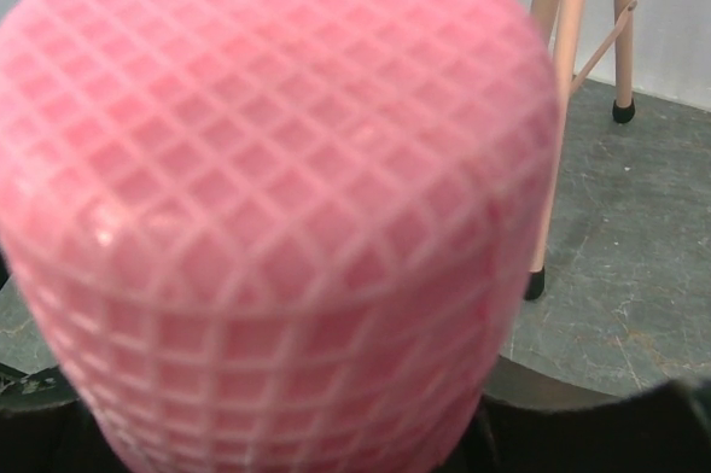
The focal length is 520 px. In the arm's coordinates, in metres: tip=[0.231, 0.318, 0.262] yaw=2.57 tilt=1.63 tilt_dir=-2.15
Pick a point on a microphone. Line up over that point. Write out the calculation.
Microphone: at (262, 117)
Going straight down, the gripper lands: below the picture
Offset right in the picture ~ 0.011 m
Offset up in the picture ~ -0.047 m (measured parallel to the ground, though from here the point appears above the landing spot)
Picture right, in the arm's axes = (cos(yaw), sin(yaw)) = (cos(2.57), sin(2.57)) = (-0.841, 0.541)
Picture up, in the arm's axes = (-sin(yaw), cos(yaw)) = (-0.541, -0.841)
Move = offset right * picture right + offset up * picture up = 0.011 * (-0.841, 0.541) + (-0.047) * (-0.541, -0.841) = (0.016, 0.045) m
Target = tip + move = (0.231, 0.318) + (0.016, 0.045) = (0.247, 0.363) m
Length of the move = sqrt(0.016**2 + 0.045**2) = 0.048 m
Lined up already (within 0.02 m)? 0.048 >= 0.02, so no
